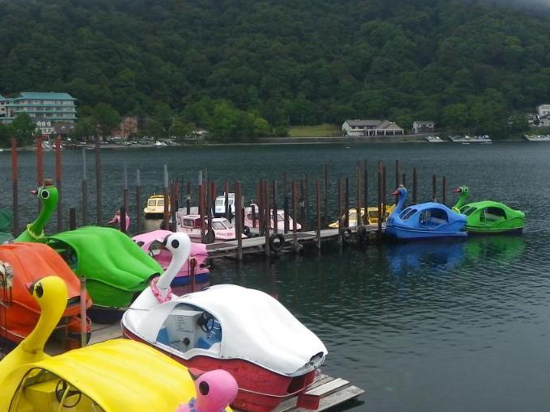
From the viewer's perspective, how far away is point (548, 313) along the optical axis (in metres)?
22.0

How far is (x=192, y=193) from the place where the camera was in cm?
5718

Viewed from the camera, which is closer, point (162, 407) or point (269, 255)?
point (162, 407)

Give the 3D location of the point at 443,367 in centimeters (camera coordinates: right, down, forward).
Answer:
(379, 365, 1701)

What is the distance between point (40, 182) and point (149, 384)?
15.9 m

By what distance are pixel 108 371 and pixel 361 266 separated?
20.9m

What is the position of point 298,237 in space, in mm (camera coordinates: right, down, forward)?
(941, 1338, 30933)

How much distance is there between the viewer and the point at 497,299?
23.8 metres

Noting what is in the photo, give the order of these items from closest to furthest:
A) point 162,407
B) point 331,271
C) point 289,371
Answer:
point 162,407 < point 289,371 < point 331,271

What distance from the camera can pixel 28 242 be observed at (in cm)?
1504

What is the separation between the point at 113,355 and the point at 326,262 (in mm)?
20560

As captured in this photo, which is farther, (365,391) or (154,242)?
(154,242)

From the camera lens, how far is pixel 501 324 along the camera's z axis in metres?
20.8

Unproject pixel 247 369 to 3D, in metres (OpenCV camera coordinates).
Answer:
(-0.45, 2.69, 12.11)

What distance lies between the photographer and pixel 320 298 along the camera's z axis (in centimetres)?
2352

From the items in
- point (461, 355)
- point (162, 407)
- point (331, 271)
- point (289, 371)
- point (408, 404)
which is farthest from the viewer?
point (331, 271)

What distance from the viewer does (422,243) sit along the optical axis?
111 feet

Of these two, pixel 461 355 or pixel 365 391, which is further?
pixel 461 355

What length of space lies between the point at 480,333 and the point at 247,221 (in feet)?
57.8

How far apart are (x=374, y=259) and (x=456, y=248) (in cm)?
494

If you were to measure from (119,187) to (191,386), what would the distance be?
56.0 m

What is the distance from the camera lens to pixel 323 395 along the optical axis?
43.0 ft

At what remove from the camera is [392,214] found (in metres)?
34.1
